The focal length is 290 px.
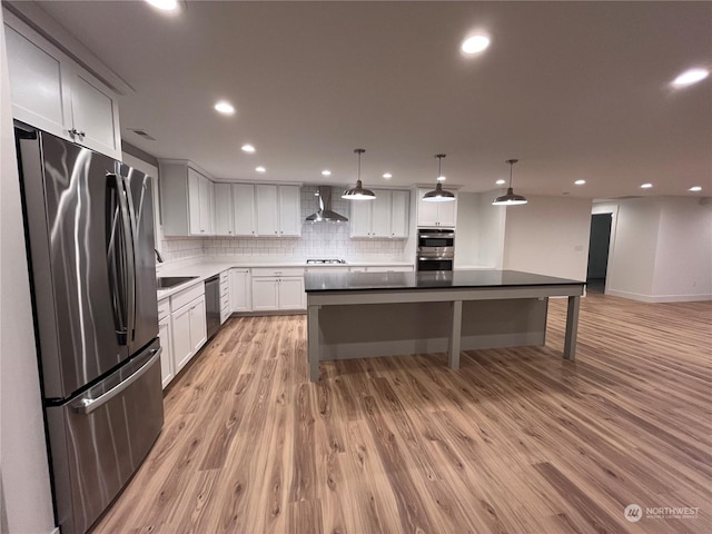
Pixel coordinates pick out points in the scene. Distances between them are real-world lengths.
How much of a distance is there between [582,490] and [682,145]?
11.8 feet

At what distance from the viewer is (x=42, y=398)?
4.11ft

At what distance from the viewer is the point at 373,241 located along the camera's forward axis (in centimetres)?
615

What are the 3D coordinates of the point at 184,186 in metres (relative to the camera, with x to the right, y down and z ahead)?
(-2.40, -1.13, 4.12)

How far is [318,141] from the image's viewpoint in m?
3.13

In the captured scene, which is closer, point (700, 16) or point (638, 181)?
point (700, 16)

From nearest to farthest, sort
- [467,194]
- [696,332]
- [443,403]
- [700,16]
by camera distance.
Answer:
[700,16] < [443,403] < [696,332] < [467,194]

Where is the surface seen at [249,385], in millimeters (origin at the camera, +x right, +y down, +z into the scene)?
(-995, 1110, 2760)

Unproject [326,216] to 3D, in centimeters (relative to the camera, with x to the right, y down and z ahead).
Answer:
(-50, -86, 500)

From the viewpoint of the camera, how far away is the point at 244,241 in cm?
565

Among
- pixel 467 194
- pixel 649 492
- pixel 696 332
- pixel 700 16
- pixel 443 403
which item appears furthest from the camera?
pixel 467 194

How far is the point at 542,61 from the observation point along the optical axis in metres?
1.68

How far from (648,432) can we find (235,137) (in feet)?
14.1

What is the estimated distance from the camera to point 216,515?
57.9 inches

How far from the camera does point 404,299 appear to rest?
2.90 meters

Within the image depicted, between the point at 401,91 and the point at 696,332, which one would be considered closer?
the point at 401,91

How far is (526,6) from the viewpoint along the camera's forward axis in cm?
129

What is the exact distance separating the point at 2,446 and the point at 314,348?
1.94 m

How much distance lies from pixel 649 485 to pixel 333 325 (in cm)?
257

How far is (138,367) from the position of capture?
175 centimetres

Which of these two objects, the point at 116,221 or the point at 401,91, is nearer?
the point at 116,221

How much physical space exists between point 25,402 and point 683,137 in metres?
5.10

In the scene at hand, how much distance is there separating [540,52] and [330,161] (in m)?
2.72
